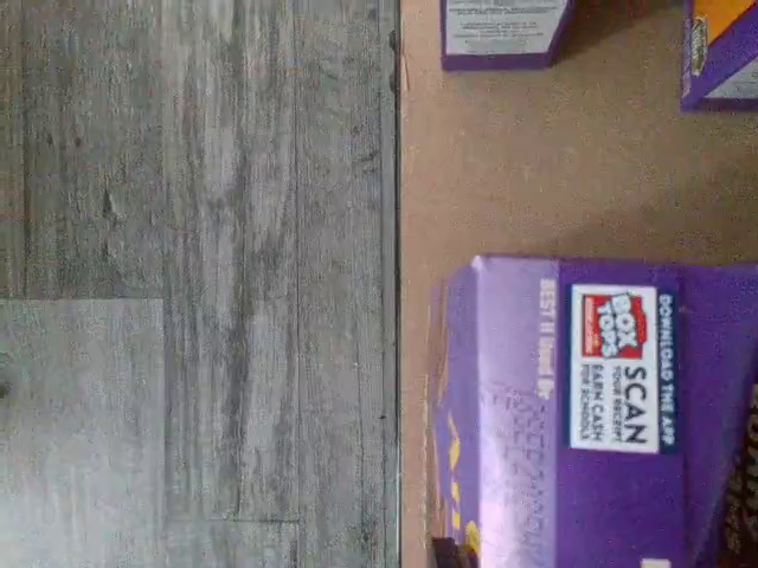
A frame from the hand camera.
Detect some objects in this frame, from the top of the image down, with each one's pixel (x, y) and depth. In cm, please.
- purple cardboard box: [475, 34]; 27.5 cm
- purple cardboard box: [720, 59]; 26.7 cm

